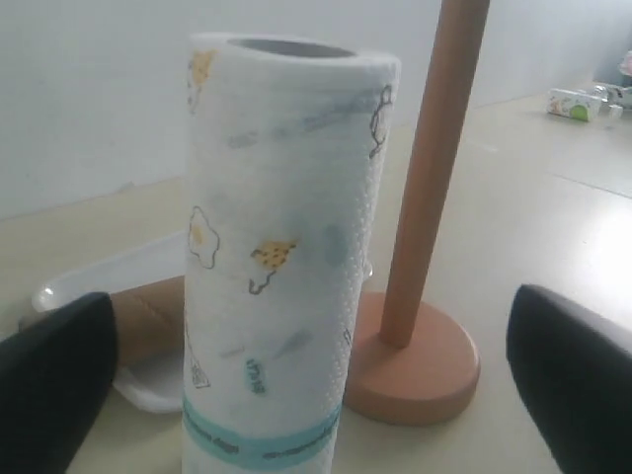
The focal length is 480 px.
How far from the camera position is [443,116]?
0.945ft

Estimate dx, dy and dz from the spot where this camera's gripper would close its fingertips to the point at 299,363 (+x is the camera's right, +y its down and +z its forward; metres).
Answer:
(-0.008, 0.030, 0.083)

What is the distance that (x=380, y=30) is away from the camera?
0.852 m

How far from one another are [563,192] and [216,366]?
67.9 cm

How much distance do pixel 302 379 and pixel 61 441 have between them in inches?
4.79

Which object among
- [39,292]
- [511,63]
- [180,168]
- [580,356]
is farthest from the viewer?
[511,63]

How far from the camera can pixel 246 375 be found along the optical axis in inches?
7.95

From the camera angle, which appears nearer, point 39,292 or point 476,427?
point 476,427

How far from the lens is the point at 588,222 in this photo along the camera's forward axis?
64.1cm

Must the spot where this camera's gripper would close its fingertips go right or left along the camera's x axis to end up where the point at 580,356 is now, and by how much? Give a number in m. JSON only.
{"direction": "right", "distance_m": 0.050}

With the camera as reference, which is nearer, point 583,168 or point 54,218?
point 54,218

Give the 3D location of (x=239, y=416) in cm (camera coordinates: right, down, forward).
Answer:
(-3.2, 8.6, 21.0)

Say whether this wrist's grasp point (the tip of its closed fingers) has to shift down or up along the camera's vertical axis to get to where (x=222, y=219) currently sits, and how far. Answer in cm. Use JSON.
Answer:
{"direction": "up", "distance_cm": 3.0}

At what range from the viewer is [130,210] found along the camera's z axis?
58.1cm

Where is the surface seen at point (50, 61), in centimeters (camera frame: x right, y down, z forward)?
(-27.6, -16.1, 51.5)

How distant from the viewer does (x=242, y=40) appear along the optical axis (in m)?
0.195

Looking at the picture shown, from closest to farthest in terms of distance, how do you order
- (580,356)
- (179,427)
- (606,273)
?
1. (580,356)
2. (179,427)
3. (606,273)

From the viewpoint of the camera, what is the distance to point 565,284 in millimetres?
498

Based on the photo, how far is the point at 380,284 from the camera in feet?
1.558

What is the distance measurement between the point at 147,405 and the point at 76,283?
16.4 centimetres

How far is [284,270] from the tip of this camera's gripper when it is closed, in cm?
6.8

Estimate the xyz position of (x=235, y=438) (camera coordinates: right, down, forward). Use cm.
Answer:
(-3.5, 9.9, 21.6)

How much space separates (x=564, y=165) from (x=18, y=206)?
2.702 feet

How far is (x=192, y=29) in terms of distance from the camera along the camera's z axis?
2.002 feet

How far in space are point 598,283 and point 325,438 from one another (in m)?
0.397

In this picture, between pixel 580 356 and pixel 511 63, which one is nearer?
pixel 580 356
